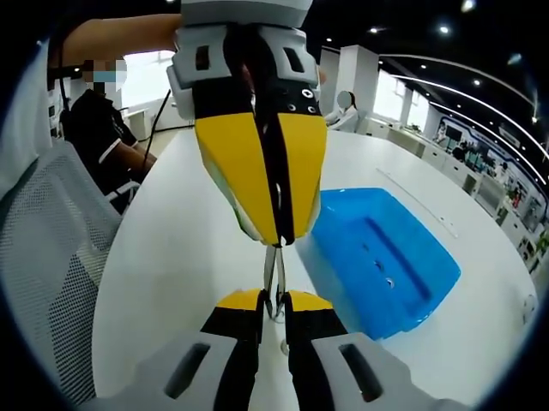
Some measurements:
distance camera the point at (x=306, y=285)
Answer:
0.16 meters
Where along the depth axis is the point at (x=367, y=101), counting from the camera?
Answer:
3.35 meters
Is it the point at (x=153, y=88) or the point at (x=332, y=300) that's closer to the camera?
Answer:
The point at (x=332, y=300)
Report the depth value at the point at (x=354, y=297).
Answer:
0.14 meters
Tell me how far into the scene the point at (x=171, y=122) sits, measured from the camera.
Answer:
3.48 meters
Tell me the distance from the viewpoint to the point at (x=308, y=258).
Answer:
0.19 meters
